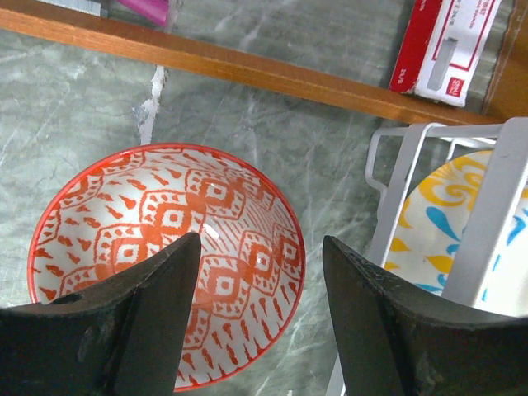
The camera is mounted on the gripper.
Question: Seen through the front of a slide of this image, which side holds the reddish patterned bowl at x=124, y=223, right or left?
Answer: left

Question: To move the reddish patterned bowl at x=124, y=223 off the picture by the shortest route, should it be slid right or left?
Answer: left

